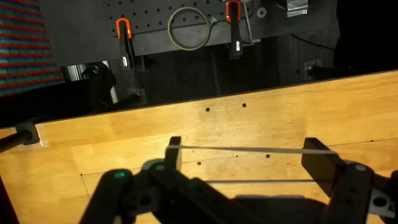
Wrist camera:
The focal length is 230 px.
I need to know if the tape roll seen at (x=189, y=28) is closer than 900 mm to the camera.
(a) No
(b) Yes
b
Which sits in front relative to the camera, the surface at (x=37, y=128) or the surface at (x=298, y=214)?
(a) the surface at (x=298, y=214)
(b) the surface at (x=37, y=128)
a
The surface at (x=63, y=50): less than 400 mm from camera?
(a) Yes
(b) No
b
